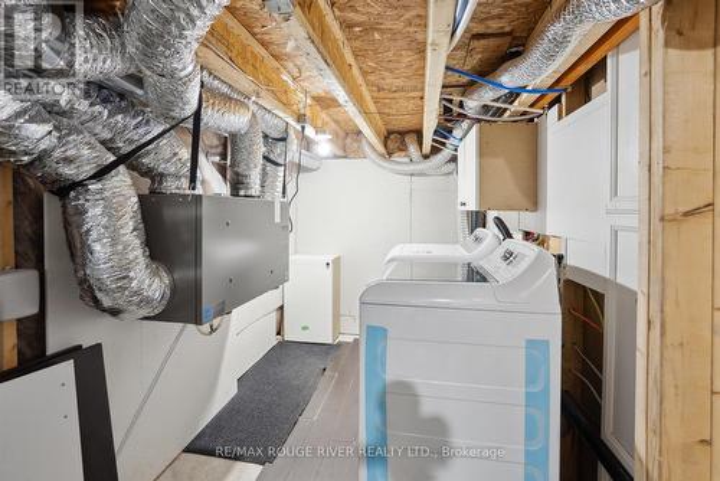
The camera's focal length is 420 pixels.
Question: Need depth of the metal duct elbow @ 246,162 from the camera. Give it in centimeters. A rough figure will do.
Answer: 210

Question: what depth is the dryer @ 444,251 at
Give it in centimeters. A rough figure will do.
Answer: 213

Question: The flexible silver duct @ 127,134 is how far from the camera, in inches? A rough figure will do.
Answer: 57

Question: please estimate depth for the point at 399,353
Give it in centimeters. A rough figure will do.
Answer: 131

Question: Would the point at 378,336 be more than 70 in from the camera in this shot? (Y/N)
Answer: N.

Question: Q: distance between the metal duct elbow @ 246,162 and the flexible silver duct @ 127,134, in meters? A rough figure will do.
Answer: 0.70

